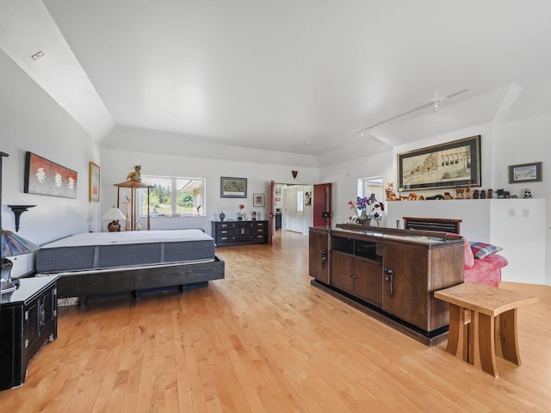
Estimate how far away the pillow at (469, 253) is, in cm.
254.4
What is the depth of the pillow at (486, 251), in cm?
292.4
